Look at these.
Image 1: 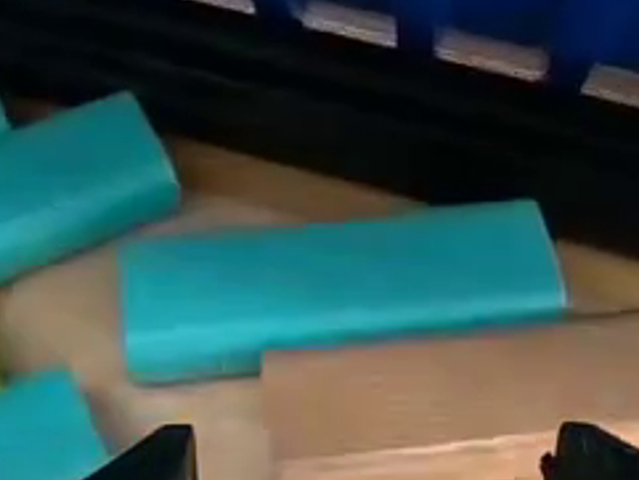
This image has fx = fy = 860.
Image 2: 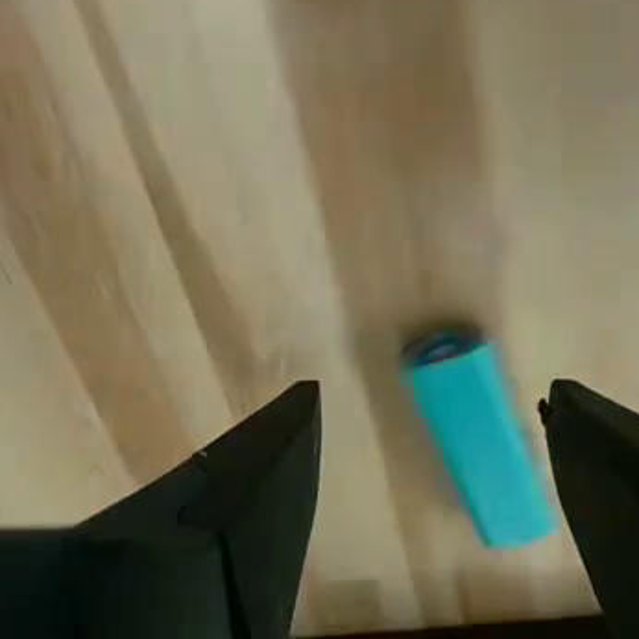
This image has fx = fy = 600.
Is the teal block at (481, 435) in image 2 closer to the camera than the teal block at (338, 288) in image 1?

No

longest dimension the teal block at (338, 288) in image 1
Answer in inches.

~2.9 in

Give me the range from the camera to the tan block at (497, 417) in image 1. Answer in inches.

~5.1 in

